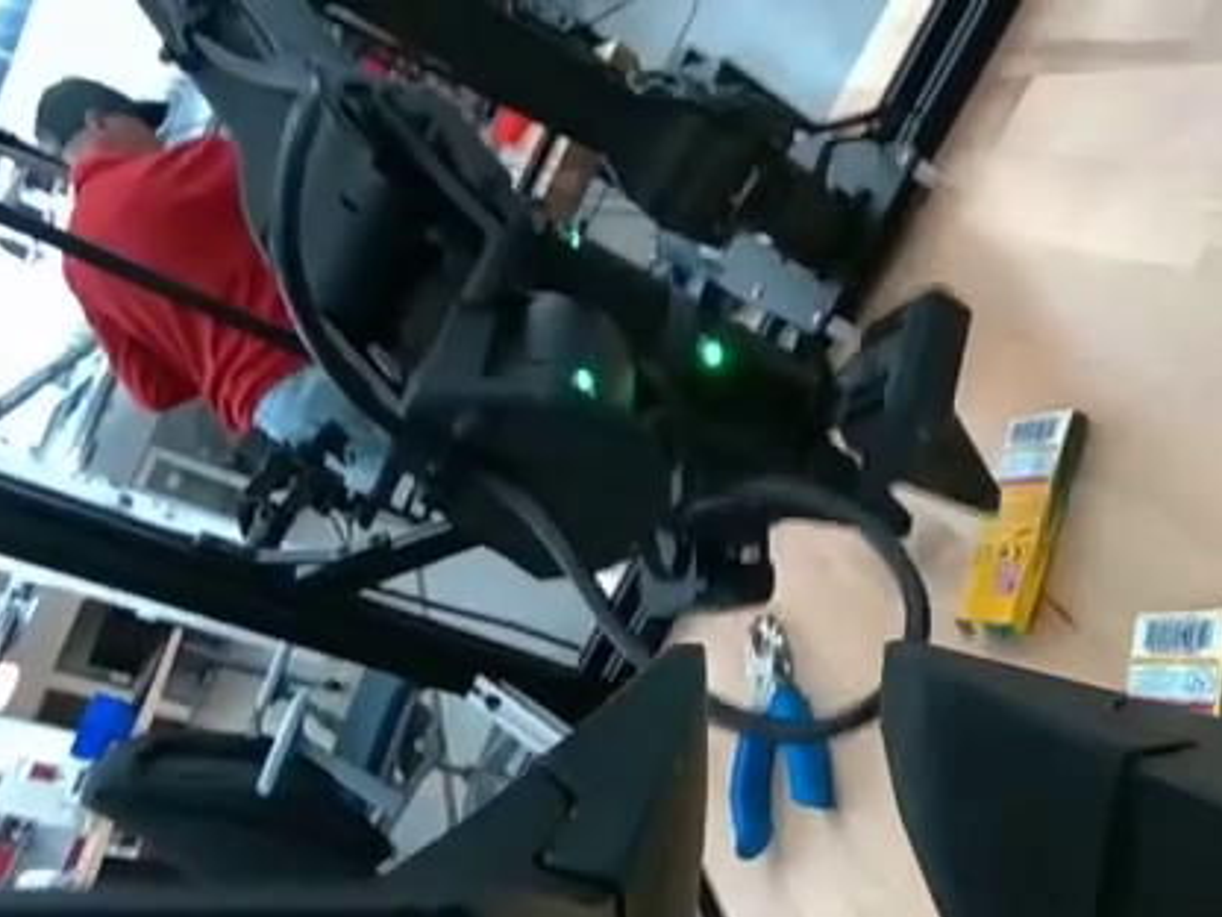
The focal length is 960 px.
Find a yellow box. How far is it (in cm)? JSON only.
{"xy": [1044, 451], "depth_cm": 40.6}
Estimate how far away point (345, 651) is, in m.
0.594
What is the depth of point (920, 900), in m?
0.387
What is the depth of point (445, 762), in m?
2.679
